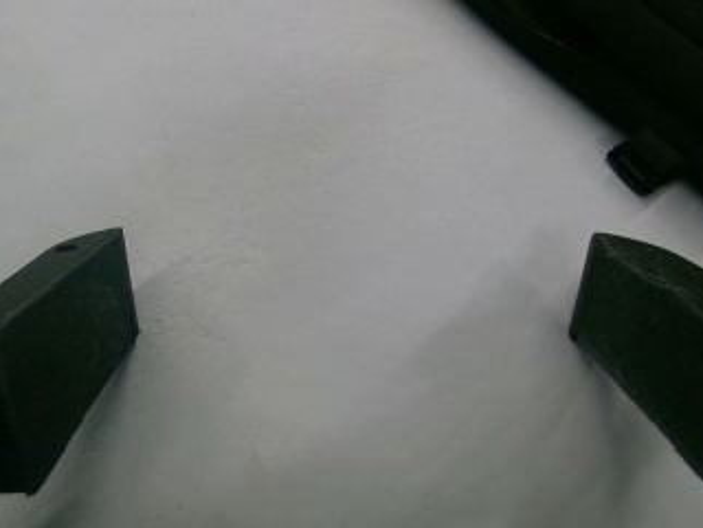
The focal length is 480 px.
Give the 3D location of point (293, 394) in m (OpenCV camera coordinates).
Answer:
(-0.012, 0.026, 0.093)

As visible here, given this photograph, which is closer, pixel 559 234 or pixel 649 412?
pixel 649 412

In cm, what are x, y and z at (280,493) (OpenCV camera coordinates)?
(-1.3, 4.2, 8.5)

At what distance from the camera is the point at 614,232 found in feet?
0.380

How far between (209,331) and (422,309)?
0.045m

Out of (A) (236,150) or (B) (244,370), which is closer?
(B) (244,370)

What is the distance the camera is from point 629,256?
8.0cm

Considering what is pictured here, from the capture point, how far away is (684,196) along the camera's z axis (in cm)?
12.2

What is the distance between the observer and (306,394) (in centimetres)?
9.3

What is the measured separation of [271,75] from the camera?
4.99 inches

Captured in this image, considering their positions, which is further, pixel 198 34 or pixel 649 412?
pixel 198 34

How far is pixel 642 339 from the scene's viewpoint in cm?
7.6

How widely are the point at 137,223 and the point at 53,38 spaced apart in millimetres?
66

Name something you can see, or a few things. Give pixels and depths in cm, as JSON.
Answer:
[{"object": "cuff strap", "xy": [651, 166], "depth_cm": 12.0}]

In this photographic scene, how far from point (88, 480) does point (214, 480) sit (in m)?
0.023

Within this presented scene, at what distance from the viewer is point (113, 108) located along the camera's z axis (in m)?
0.118

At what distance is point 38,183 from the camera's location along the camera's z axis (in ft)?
0.352
